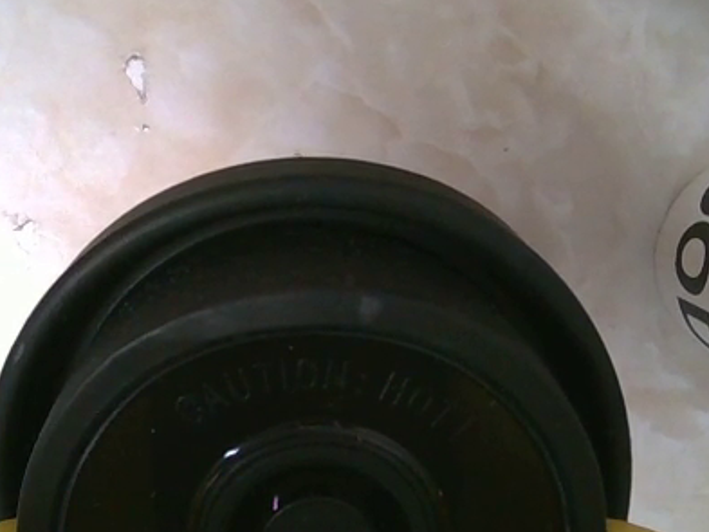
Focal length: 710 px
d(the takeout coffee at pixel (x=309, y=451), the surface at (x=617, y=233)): 163mm
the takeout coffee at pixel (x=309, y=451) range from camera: 77mm
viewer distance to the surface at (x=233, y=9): 191mm
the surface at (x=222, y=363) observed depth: 75mm
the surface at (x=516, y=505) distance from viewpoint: 83mm
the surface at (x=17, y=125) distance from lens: 188mm
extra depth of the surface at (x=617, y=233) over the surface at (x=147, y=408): 139mm
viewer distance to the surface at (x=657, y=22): 205mm
